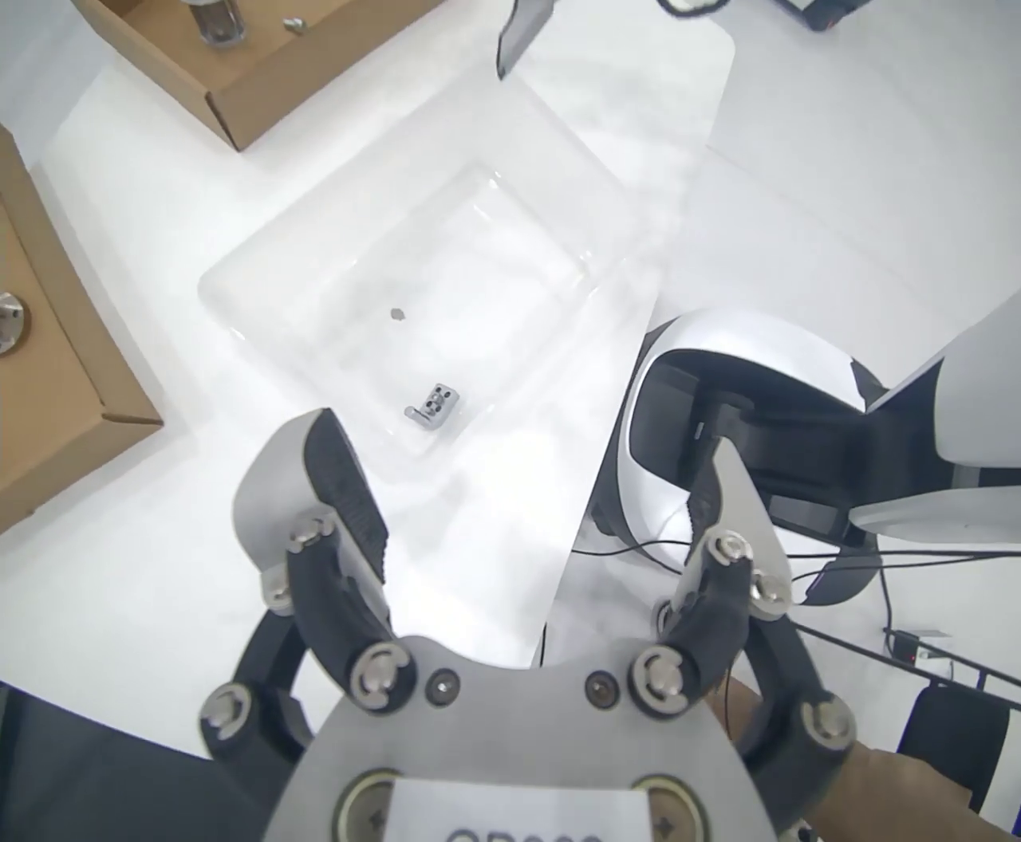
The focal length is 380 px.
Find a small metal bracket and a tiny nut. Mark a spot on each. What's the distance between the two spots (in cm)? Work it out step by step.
Small metal bracket: at (433, 405), depth: about 36.2 cm
Tiny nut: at (397, 313), depth: about 36.3 cm
Offset across the image: about 9.5 cm
Depth offset = 36.3 - 36.2 = 0.1 cm
Distance = sqrt(offset across the image^2 + depth offset^2) = sqrt(9.5^2 + 0.1^2) = 9.5 cm
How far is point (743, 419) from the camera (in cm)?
77.8
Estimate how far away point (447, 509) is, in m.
0.361
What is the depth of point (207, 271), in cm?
32.4
